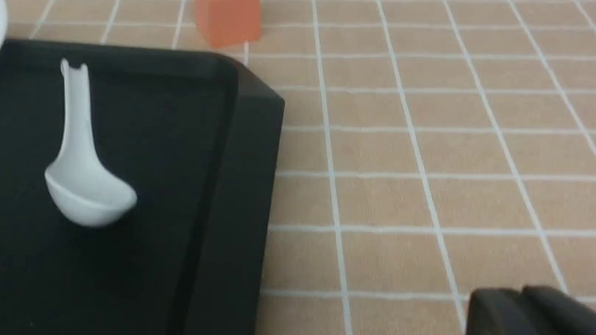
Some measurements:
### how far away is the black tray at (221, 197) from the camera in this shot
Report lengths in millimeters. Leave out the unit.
269

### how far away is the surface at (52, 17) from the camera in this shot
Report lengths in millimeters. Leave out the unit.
420

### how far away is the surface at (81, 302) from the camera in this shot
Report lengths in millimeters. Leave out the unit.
252

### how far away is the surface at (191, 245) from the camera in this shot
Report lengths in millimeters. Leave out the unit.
276

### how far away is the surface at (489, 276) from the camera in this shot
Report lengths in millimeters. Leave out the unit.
282

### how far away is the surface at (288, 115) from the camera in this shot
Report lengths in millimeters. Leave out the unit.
356

